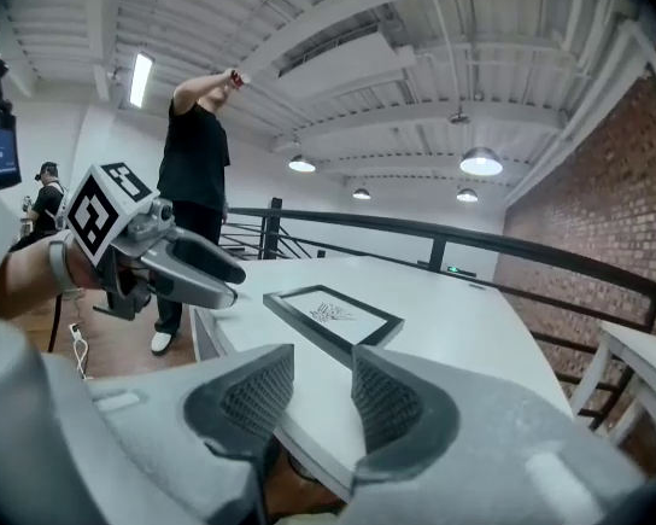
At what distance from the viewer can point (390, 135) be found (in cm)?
310.8

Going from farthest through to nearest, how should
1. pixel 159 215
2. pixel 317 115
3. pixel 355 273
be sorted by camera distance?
pixel 317 115, pixel 355 273, pixel 159 215

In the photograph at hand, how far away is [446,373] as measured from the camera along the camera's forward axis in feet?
0.200

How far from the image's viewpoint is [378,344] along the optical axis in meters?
0.169

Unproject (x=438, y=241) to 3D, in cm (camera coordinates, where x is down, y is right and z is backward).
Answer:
(-9.8, 55.4, -83.5)

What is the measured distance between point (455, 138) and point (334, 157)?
3.103 meters

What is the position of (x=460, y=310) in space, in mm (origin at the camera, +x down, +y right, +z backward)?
(101, 269, -324)

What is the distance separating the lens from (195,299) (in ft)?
0.518

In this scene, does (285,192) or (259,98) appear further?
(285,192)

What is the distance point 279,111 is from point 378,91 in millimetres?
1782

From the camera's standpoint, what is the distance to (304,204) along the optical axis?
511.3 cm

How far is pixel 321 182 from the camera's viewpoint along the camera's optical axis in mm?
5320

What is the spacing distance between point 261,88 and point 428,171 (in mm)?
4761

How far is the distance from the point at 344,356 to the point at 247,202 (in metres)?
4.462

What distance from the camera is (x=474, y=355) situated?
0.578ft

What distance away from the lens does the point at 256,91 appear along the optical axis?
80.10 inches

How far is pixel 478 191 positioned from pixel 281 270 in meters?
6.295

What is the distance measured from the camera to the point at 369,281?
45.5 centimetres

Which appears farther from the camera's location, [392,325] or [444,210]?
[444,210]

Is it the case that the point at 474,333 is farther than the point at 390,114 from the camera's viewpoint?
No

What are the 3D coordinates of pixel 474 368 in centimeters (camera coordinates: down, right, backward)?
(11.6, 15.7, -15.2)

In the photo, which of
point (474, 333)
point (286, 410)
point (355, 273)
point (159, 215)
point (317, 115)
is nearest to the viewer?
point (286, 410)

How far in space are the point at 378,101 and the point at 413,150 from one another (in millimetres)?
1781
